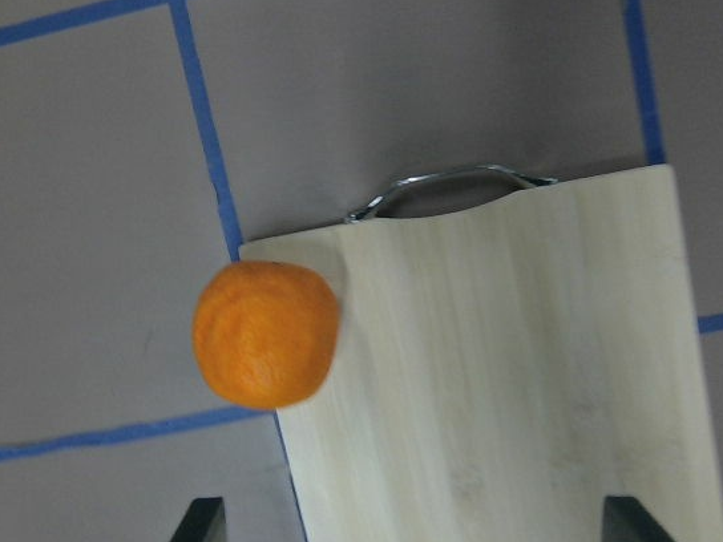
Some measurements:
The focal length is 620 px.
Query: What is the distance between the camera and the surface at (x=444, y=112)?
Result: 34.5 cm
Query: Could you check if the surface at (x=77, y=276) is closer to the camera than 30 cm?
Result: nope
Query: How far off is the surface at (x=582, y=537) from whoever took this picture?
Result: 35.8 cm
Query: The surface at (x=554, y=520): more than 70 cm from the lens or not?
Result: nope
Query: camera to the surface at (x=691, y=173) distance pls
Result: 33.9 cm
